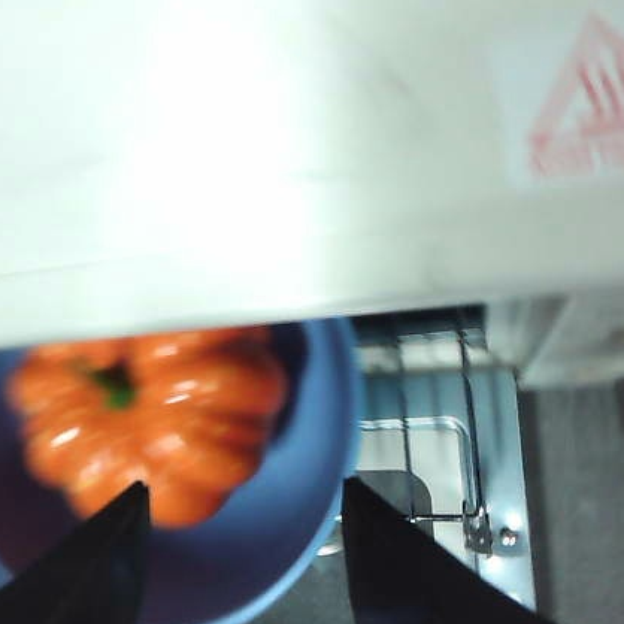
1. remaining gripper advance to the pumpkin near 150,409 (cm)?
5.8 cm
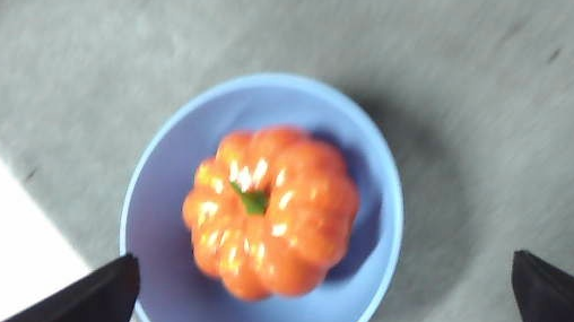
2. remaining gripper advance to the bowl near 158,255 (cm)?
11.1 cm
